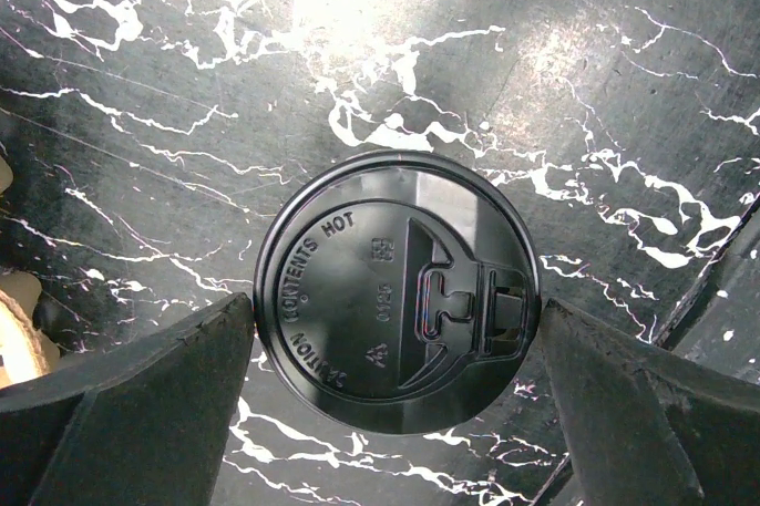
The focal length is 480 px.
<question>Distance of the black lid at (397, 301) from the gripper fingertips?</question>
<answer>10 millimetres</answer>
